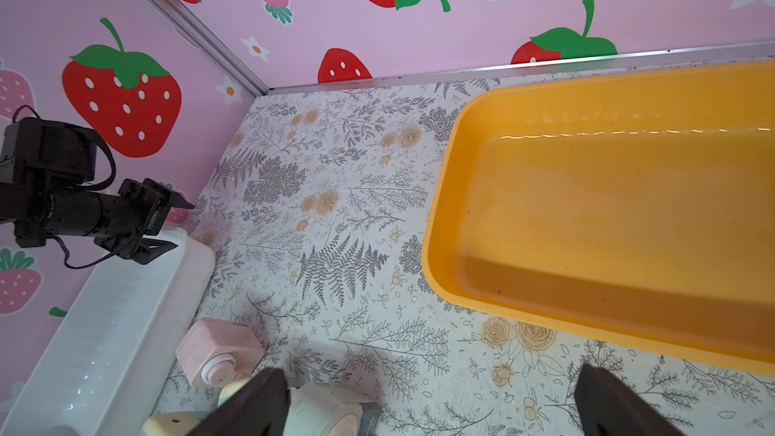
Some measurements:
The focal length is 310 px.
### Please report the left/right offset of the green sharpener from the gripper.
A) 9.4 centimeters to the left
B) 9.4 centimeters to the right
A

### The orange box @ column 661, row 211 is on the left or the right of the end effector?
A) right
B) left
A

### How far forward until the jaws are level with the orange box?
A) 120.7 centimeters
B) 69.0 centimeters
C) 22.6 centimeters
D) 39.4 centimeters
C

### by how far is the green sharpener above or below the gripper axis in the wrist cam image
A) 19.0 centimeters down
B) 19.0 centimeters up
A

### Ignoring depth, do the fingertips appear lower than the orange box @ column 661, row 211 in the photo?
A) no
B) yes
B

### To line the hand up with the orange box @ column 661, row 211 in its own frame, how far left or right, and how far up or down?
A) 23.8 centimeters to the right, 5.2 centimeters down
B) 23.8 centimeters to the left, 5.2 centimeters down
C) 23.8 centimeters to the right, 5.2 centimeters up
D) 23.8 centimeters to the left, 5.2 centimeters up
A

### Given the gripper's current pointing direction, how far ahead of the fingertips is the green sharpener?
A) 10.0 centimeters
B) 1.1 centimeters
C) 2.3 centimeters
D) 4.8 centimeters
A

